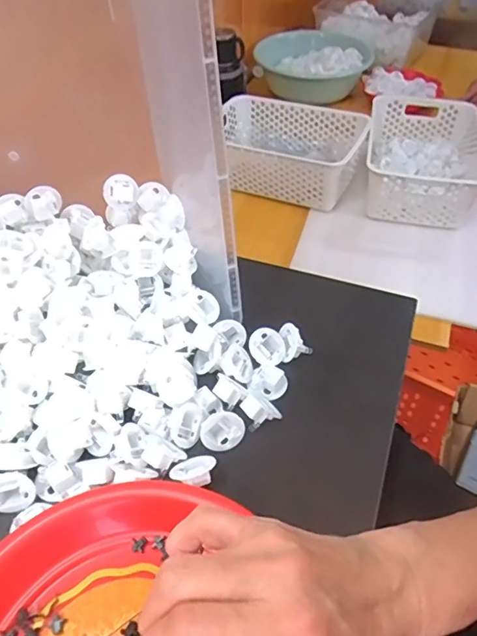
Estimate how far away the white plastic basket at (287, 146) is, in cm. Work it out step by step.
Edge pixels: (223, 127), (365, 152)
True size: about 30.0 cm
Size in pixels = sqrt((365 - 223)^2 + (152 - 127)^2) = 144 px
Focal length: about 500 px
Distance from the camera = focal length * true size / size in pixels = 500 * 30.0 / 144 = 104.2 cm
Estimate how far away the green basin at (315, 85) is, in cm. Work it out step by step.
Edge pixels: (253, 50), (368, 69)
True size: about 31.7 cm
Size in pixels = sqrt((368 - 253)^2 + (69 - 50)^2) = 117 px
Distance from the camera = focal length * true size / size in pixels = 500 * 31.7 / 117 = 135.5 cm
